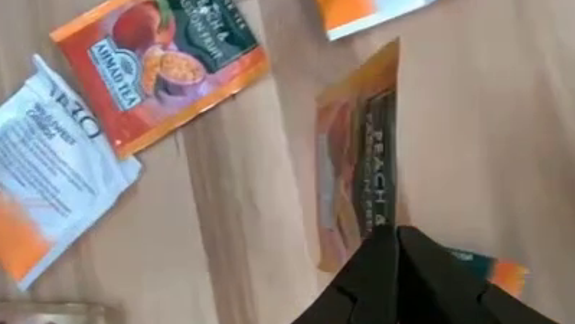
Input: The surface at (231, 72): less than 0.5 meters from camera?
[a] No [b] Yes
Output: [b] Yes
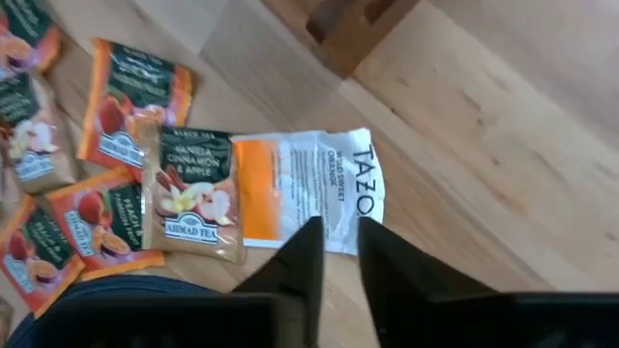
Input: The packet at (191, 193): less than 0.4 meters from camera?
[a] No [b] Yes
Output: [b] Yes
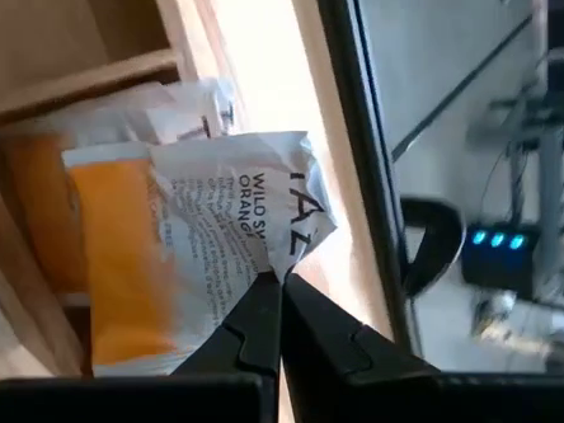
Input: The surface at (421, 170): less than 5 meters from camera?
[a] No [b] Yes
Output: [b] Yes
